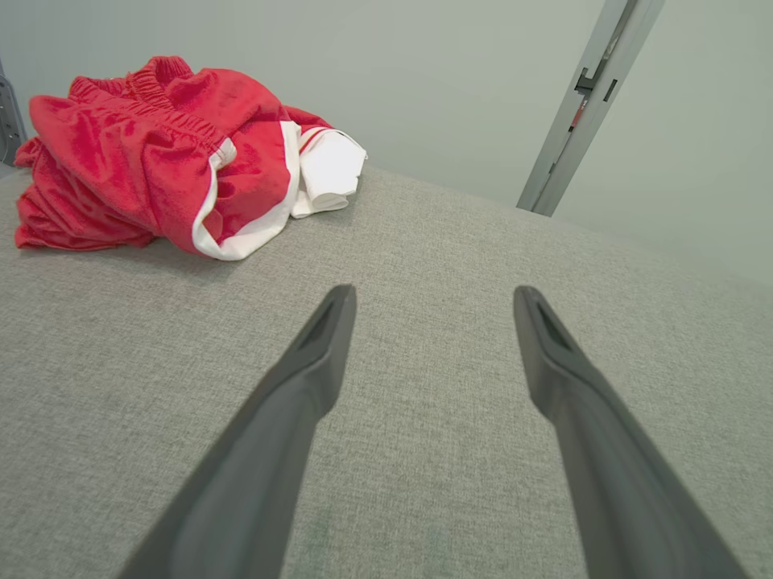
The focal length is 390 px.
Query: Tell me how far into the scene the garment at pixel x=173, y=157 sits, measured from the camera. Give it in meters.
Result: 0.214
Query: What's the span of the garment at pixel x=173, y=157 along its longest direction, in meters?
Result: 0.278
